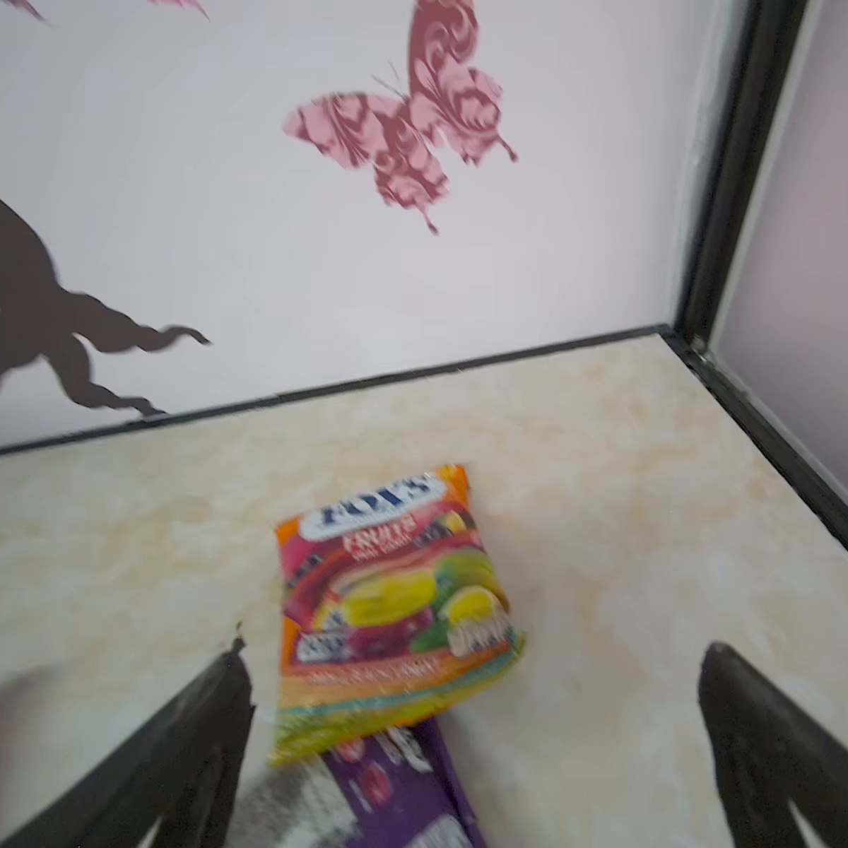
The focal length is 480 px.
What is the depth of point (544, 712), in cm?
24.7
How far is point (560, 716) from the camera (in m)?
0.245
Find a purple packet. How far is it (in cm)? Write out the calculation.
Position in the image: (390, 769)
Edges: (354, 812), (458, 782)
Size in pixels = sqrt((458 - 354)**2 + (812 - 782)**2) = 108 px
Physical size ~ 4.5 cm
Distance from the camera = focal length * physical size / size in pixels = 480 * 4.5 / 108 = 20.0 cm
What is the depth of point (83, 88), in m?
0.332
